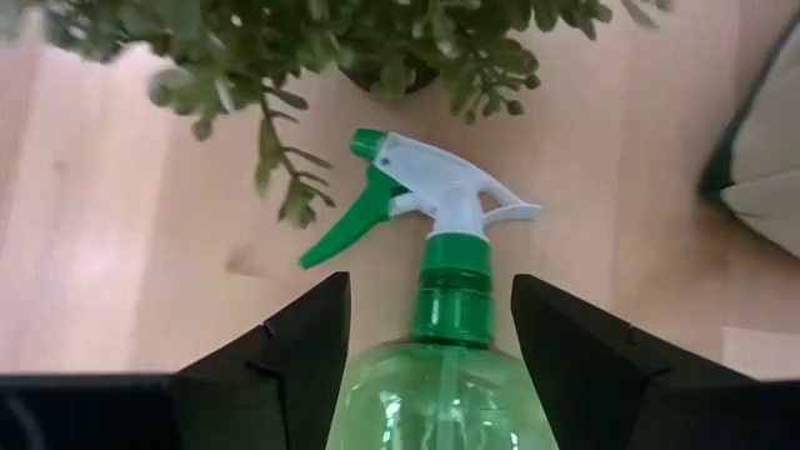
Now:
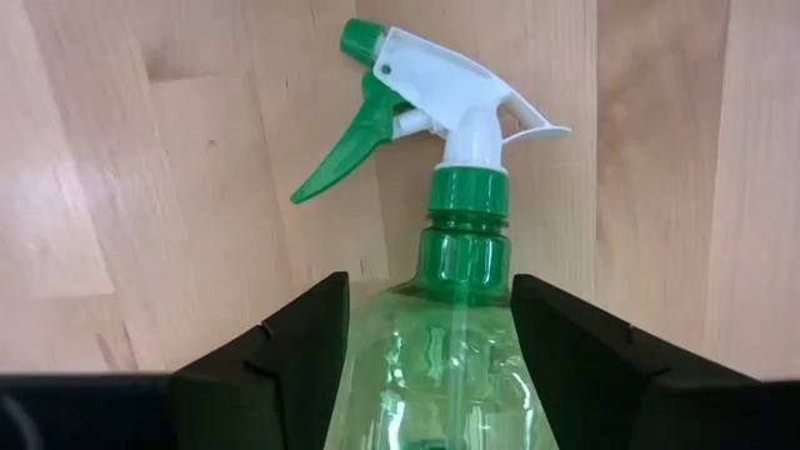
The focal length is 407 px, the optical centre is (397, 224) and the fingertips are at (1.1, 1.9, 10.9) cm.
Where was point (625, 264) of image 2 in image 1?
out of view
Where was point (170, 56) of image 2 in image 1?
[248, 258]
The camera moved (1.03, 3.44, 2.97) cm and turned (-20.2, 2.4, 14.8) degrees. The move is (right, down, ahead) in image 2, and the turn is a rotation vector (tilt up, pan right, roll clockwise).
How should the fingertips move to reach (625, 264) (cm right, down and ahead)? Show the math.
In image 1: out of view, so can't triangulate
Depth by eye ≈ 17.7 cm
Right of the camera = (x - centre x) * depth / focal length = (625 - 397) * 17.7 / 407 = 9.9 cm
Down from the camera = (y - centre y) * depth / focal length = (264 - 224) * 17.7 / 407 = 1.7 cm
Offset = (right, down, depth) - fingertips = (9.9, 1.7, 17.7) - (1.1, 1.9, 10.9) = (8.8, -0.2, 6.8) cm
Would the fingertips close on that exact spot? no
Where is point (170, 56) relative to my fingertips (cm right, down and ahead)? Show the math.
In image 1: (248, 258)
Lens distortion: small
Without the rotation = (248, 258) rotated by (20.2, -2.4, -14.8) degrees = (221, 154)
Disparity in y = 154 - 56 = 98 px
Pixels from centre = 154 - 224 = -70 px
Depth = (focal length * move down - pixels from centre * move ahead) / disparity = (407 * 3.44 - (-70) * 2.97) / 98 = (1400.08 - (-207.9)) / 98 = 1607.98 / 98 = 16.4 cm
Right of the camera ≈ -9.3 cm
Down from the camera ≈ -6.8 cm
Offset = (right, down, depth) - fingertips = (-9.3, -6.8, 16.4) - (1.1, 1.9, 10.9) = (-10.4, -8.7, 5.5) cm
Would the fingertips close on that exact spot? no
